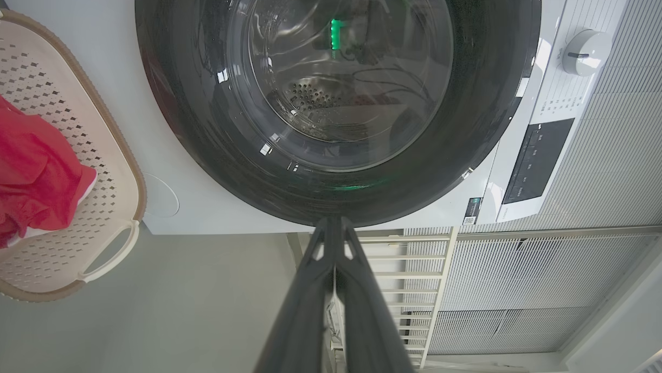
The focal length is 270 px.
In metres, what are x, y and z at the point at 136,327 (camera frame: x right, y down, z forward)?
(-0.415, 0.301, 0.538)

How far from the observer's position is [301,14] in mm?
377

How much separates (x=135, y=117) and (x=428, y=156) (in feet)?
1.513

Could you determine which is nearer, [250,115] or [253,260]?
[250,115]

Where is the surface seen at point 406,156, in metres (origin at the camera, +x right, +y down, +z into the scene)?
(0.119, -0.046, 0.416)

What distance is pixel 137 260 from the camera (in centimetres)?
56.1

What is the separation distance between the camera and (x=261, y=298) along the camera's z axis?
1226 millimetres

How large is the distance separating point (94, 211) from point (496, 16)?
1.970 ft

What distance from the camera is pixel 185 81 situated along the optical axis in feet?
1.154

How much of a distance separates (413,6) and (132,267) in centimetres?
69.2

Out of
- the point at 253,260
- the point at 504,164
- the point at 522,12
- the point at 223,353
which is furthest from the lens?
the point at 253,260

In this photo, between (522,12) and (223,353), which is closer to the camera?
(522,12)

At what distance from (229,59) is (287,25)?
95 millimetres

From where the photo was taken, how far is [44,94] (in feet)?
1.111

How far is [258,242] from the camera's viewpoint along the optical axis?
124.2 cm

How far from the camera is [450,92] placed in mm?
367

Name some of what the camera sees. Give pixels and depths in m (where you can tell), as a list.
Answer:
- basket (122,170): 0.407 m
- control panel (536,159): 0.446 m
- door (474,133): 0.372 m
- clothes (29,170)
- dial (583,49): 0.339 m

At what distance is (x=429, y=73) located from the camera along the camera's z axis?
14.57 inches
